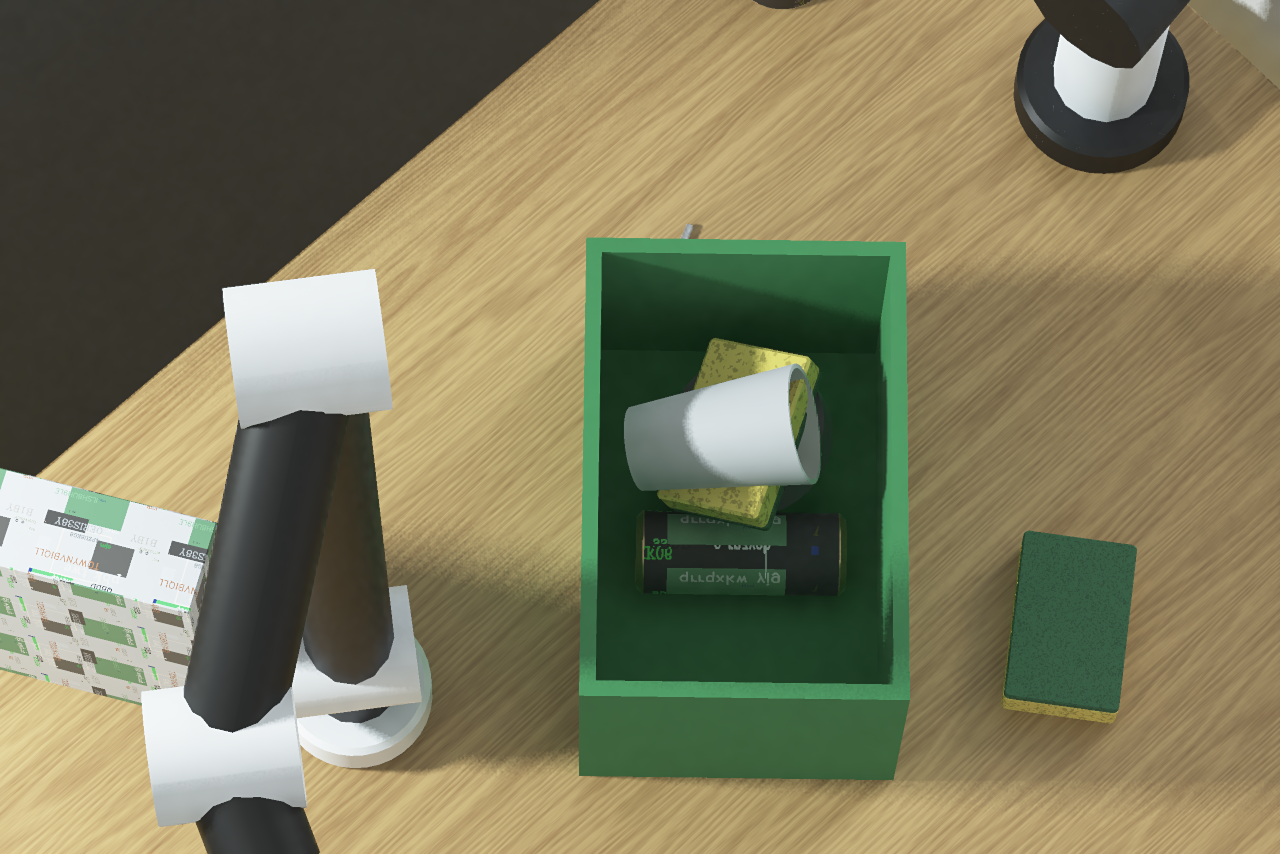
If I'm looking through this camera, how far away is point column 1169, row 14?
a) 1.71 m
b) 3.12 m
c) 5.71 m
Answer:
b)
What is the direct line distance between the can at pixel column 741, row 555 and the sponge at pixel column 1069, row 627?
a) 0.21 m
b) 0.33 m
c) 0.81 m
d) 0.52 m
Answer:
a)
Depth ordering question: point column 272, row 611 in front of the sponge at pixel column 1069, row 627 relative to the camera?
a) No
b) Yes
Answer:
b)
which is deeper point column 597, row 842 or point column 58, row 443
a) point column 58, row 443
b) point column 597, row 842
Answer:
a)
